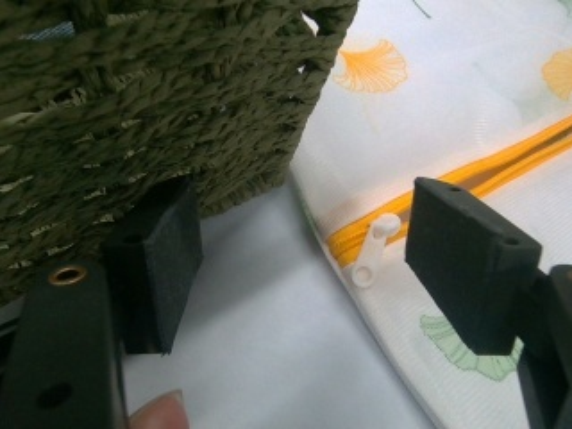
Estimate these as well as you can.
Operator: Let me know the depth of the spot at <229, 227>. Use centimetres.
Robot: 13.8 centimetres
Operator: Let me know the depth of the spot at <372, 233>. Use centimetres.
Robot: 14.1 centimetres
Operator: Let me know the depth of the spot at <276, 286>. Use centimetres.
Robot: 13.2 centimetres
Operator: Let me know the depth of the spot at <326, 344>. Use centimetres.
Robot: 12.7 centimetres
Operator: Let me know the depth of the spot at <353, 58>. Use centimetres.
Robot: 19.5 centimetres
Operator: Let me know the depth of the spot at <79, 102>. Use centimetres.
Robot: 6.7 centimetres
